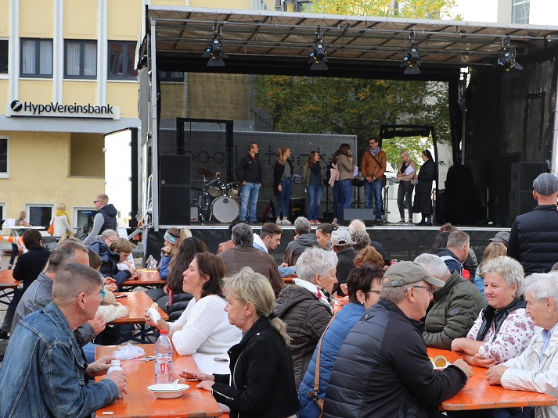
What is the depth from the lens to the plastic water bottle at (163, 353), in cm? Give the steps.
Opposite edges: (163, 329), (163, 383)
Actual size across the line of sight ~ 27.9 cm
Apparent size = 383 - 329 = 54 px
Focal length ~ 830 px
Depth = focal length * actual size / apparent size = 830 * 27.9 / 54 = 428.8 cm
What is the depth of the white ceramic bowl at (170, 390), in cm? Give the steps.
Opposite edges: (148, 389), (189, 387)
Actual size across the line of sight ~ 20.2 cm
Apparent size = sqrt((189 - 148)**2 + (389 - 387)**2) = 41 px
Depth = focal length * actual size / apparent size = 830 * 20.2 / 41 = 408.9 cm
